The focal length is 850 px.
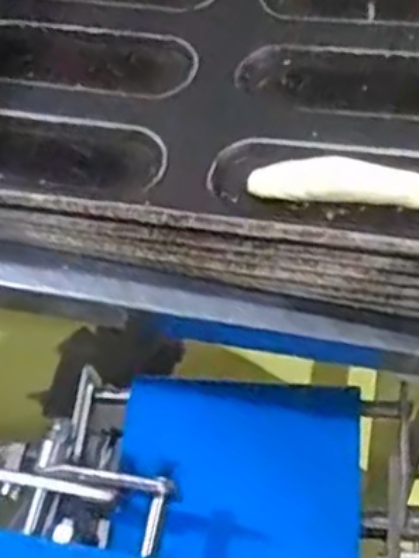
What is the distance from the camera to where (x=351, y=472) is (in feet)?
2.396

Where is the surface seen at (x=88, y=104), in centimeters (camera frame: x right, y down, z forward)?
(-9.3, -13.3, 64.3)

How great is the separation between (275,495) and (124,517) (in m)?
0.126

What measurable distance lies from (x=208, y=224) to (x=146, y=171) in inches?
3.35

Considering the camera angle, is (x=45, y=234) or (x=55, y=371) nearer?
(x=45, y=234)

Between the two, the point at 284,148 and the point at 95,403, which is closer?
the point at 284,148

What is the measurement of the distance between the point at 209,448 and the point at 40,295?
20.5cm

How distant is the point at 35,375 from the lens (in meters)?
1.633

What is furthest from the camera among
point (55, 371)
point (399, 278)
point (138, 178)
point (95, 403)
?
point (55, 371)

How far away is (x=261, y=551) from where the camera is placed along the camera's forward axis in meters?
0.717

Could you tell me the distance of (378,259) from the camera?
1.780 ft

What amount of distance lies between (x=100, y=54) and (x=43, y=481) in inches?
13.24

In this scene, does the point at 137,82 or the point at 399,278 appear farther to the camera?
the point at 137,82

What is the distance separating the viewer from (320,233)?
0.528m

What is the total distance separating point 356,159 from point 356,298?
93 mm

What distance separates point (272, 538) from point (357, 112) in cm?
35.4

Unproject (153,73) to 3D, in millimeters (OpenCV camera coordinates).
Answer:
(-44, -158, 643)

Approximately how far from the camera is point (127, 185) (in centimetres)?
60.7

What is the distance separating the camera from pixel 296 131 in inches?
23.20

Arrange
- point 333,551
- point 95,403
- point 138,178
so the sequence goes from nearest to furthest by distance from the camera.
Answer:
point 138,178
point 333,551
point 95,403

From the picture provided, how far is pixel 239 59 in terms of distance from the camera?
0.636 m

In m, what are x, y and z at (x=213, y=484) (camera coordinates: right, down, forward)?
(0.005, 0.167, 0.739)

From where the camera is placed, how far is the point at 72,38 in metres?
0.677
